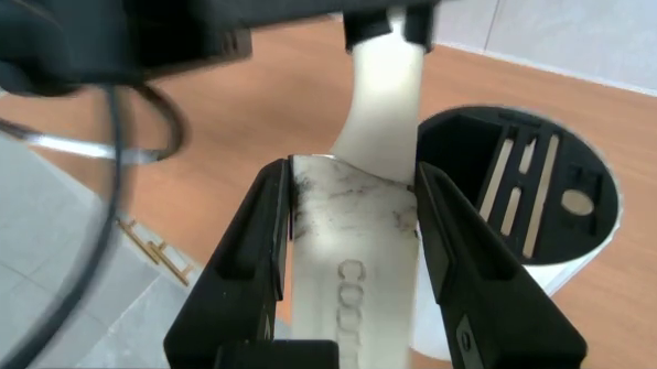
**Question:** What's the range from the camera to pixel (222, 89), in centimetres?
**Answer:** ~70.1 centimetres

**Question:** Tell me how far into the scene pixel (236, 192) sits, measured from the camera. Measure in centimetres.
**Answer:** ~53.1 centimetres

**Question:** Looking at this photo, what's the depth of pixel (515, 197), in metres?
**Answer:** ~0.253 metres

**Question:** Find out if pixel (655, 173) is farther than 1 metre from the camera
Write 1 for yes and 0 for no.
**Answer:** 0

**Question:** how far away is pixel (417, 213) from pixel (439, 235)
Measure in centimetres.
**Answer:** ~2.5 centimetres

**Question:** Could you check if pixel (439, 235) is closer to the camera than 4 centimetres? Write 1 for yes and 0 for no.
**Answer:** 0

